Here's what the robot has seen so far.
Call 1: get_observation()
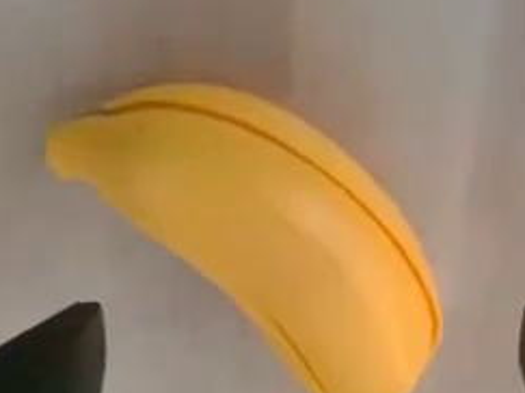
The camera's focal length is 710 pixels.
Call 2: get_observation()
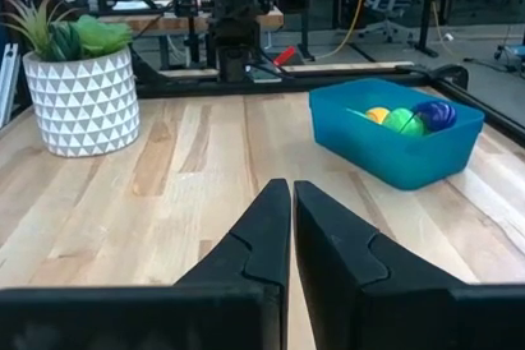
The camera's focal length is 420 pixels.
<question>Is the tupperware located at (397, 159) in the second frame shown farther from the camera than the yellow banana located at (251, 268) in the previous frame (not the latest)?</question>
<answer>Yes.</answer>
